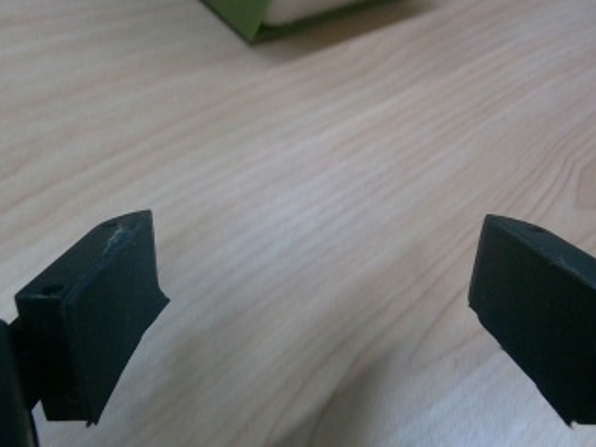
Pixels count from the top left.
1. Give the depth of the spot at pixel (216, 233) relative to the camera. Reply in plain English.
The camera sees the spot at pixel (216, 233) at a depth of 136 millimeters.
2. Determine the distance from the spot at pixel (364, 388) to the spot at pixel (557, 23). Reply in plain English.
The distance of the spot at pixel (364, 388) from the spot at pixel (557, 23) is about 269 millimeters.
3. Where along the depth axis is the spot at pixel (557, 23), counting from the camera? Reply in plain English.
In this image, the depth of the spot at pixel (557, 23) is roughly 262 millimeters.
